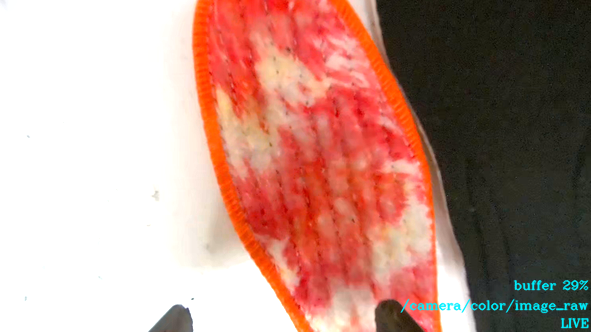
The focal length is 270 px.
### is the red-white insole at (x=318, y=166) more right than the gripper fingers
yes

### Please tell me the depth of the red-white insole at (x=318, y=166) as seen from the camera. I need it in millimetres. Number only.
102

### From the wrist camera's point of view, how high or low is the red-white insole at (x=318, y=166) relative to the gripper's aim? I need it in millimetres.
up by 43

